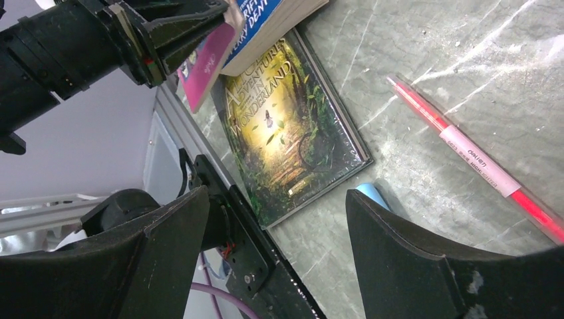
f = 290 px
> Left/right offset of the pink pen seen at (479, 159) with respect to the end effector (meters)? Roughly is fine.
right by 0.11 meters
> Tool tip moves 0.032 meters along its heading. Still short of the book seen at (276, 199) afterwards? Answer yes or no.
yes
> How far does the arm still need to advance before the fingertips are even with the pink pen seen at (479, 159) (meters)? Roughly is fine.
around 0.02 meters
